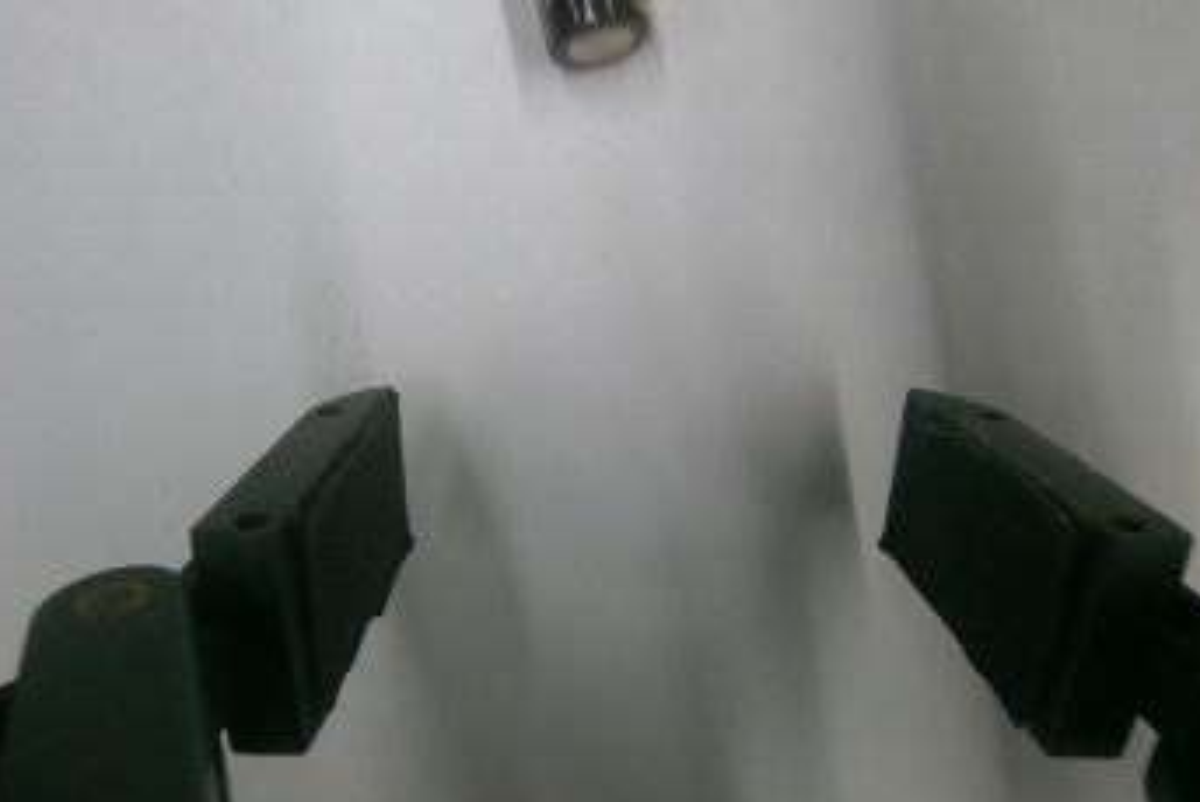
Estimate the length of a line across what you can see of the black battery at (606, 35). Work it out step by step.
True size ~ 1.3 cm
Endpoints: (547, 35), (645, 35)
Size in the image = 645 - 547 = 98 px
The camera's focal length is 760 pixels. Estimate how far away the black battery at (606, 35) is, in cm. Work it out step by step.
Depth = focal length * true size / size in the image = 760 * 1.3 / 98 = 10.1 cm
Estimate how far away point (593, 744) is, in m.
0.115
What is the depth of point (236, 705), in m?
0.066
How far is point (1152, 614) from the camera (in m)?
0.065
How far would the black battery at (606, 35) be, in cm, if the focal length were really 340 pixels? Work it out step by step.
Depth = focal length * true size / size in the image = 340 * 1.3 / 98 = 4.5 cm
